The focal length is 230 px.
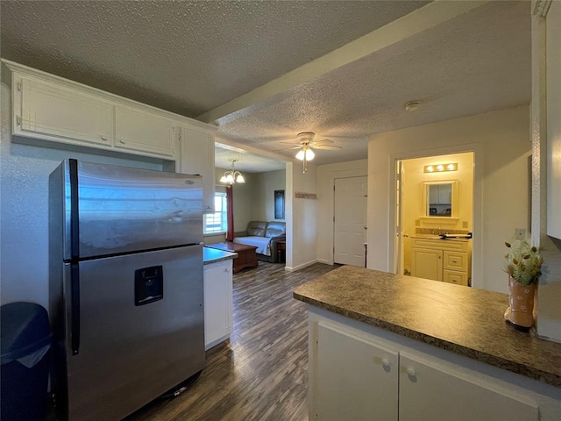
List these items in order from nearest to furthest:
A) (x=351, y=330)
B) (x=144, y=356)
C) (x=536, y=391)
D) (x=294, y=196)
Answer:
(x=536, y=391)
(x=351, y=330)
(x=144, y=356)
(x=294, y=196)

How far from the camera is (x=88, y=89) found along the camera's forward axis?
158 cm

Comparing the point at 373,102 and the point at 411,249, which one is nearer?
the point at 373,102

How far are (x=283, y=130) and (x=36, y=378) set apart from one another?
9.56 ft

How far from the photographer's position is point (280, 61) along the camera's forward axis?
1568 millimetres

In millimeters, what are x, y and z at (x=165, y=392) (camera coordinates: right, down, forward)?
(-834, 1316, 1653)

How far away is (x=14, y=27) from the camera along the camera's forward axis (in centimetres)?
124

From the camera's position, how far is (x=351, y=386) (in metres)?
1.10

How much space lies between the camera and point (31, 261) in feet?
5.40

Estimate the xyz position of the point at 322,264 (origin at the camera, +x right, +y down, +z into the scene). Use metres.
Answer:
(0.98, 1.26, 5.36)

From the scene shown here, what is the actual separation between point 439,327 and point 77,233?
183 cm

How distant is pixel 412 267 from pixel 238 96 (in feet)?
11.9

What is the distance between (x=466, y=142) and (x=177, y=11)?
2.83 meters

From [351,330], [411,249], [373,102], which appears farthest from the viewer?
[411,249]

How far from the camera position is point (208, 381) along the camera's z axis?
5.97 feet

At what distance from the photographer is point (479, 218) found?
2367 mm

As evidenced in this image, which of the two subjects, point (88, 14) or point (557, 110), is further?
point (88, 14)

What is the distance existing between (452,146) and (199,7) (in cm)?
270

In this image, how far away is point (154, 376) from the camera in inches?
62.4

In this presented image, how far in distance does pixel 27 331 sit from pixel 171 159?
146 cm

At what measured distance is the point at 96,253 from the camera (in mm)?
1340

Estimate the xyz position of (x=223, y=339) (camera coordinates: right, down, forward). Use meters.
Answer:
(-0.58, 1.31, 2.32)

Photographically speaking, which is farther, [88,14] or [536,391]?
[88,14]
